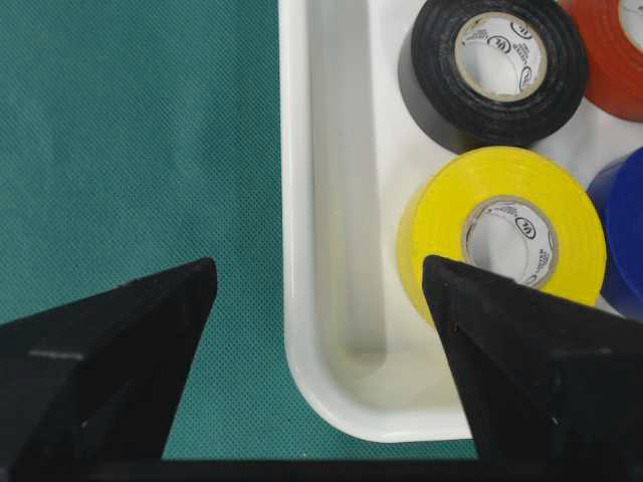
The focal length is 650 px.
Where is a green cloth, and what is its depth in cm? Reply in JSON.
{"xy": [139, 105], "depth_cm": 24.3}
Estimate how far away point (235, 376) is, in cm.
22.9
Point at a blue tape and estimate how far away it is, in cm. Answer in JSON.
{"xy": [615, 191], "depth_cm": 24.4}
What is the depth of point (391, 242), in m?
0.246
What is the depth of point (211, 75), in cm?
25.0
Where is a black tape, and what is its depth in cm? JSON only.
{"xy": [496, 123], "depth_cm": 24.1}
